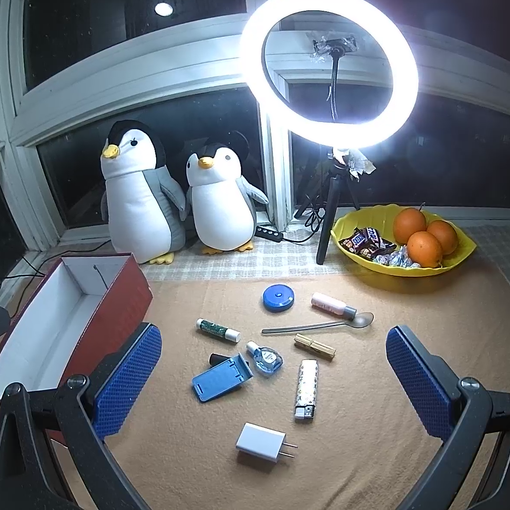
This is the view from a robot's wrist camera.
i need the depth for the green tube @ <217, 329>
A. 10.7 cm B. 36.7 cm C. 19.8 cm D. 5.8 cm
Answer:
B
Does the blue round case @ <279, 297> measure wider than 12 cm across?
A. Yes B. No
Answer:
B
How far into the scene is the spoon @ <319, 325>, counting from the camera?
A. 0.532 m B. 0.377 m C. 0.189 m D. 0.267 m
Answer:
B
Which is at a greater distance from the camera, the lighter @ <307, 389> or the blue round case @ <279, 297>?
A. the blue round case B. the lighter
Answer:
A
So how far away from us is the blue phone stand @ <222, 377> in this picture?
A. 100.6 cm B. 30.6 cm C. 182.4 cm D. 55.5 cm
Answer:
B
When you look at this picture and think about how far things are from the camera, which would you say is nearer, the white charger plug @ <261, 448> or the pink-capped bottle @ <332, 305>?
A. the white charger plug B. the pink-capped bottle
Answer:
A
